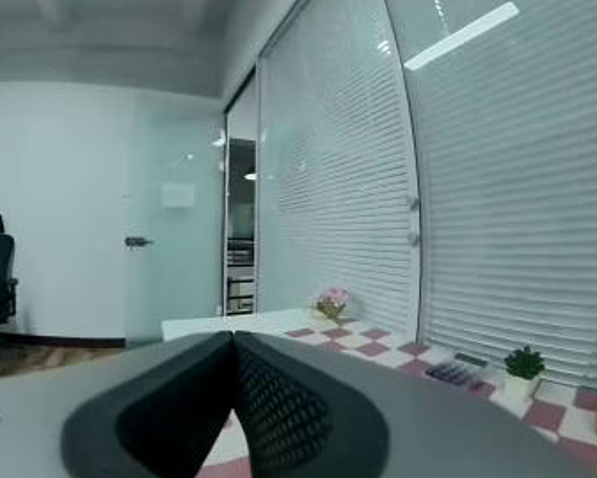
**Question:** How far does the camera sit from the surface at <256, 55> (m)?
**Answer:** 1.592 m

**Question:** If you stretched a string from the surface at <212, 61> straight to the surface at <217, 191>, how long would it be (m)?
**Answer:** 1.434 m

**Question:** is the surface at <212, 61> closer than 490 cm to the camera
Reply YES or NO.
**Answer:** YES

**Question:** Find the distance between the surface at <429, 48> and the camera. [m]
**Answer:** 0.638 m

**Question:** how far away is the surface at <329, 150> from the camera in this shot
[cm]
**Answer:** 106.5 cm

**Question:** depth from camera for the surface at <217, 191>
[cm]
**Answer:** 234.8 cm

